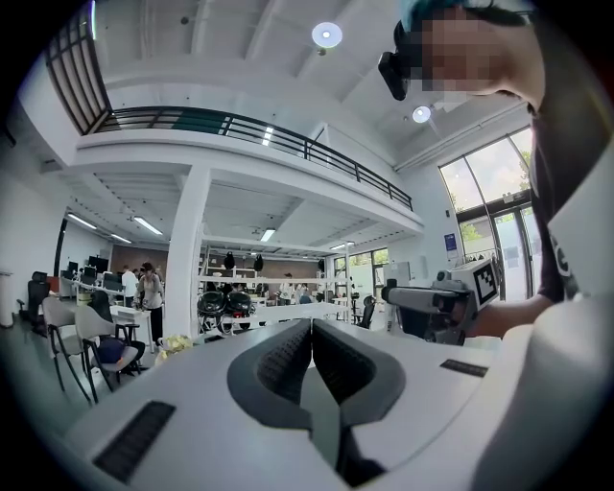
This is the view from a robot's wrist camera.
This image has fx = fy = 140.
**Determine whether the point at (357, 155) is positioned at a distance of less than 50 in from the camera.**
No.

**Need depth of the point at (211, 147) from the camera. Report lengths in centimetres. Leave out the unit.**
133.2

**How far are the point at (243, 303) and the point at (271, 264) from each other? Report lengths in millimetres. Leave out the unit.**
3904

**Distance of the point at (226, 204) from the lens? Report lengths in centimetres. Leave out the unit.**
255.2

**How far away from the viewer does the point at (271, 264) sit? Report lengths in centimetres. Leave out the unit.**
533.5

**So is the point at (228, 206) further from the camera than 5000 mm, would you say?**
No.

